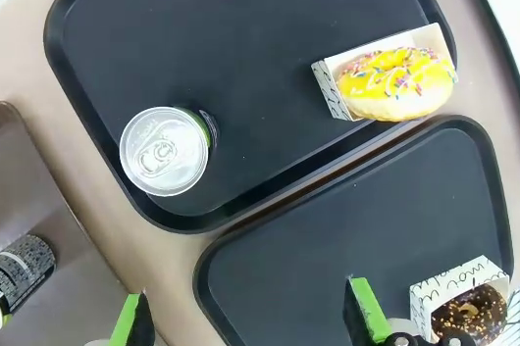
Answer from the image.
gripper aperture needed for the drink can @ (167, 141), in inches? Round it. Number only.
2
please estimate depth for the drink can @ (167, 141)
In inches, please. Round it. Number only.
8
